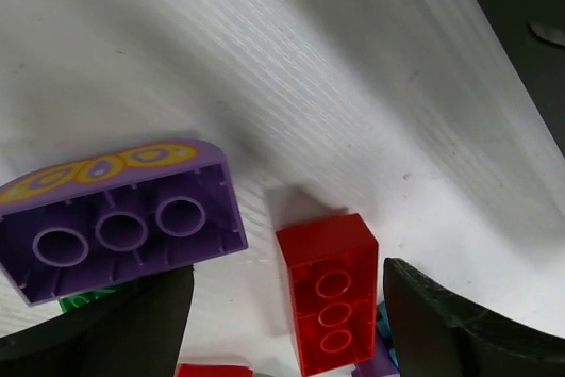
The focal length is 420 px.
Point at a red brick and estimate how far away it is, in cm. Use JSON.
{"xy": [329, 293], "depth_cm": 14.9}
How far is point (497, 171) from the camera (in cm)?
16.6
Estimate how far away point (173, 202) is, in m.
0.12
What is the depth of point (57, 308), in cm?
14.8
